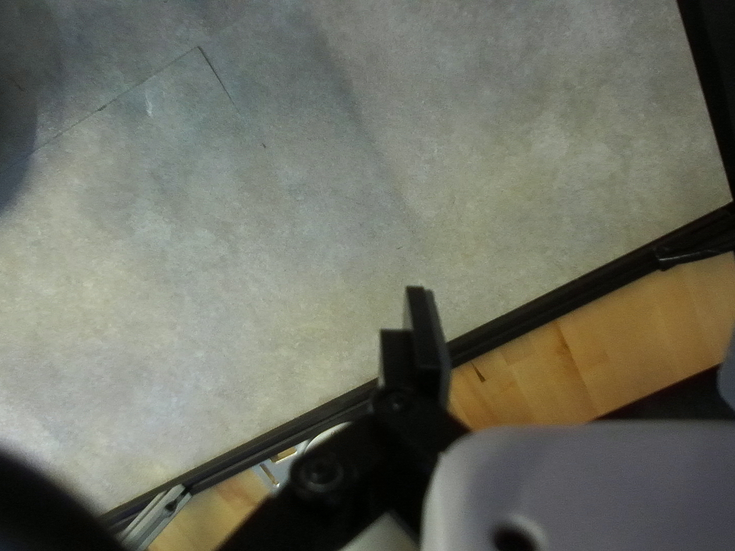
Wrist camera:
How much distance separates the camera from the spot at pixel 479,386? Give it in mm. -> Around 503 mm.
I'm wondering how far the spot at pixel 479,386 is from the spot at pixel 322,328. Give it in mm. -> Around 159 mm.
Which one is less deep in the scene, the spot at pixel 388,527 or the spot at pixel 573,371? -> The spot at pixel 388,527.
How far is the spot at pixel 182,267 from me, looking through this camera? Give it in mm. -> Around 425 mm.
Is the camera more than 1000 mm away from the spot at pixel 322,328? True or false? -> False.
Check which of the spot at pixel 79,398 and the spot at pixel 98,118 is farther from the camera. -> The spot at pixel 79,398.
